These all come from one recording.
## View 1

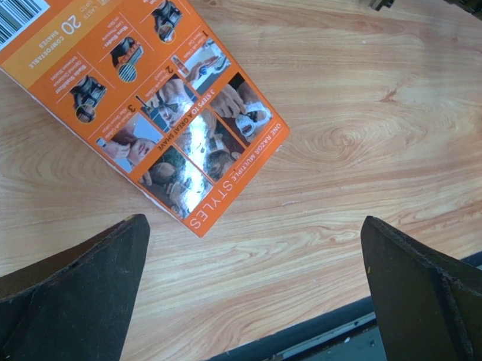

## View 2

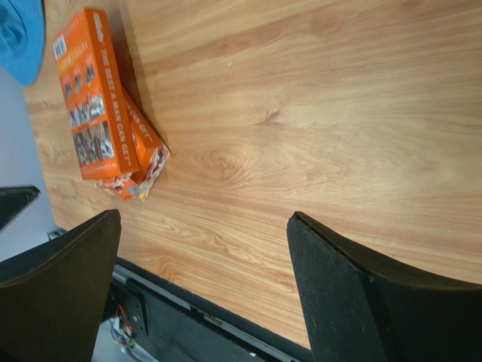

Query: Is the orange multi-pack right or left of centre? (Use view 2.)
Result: left
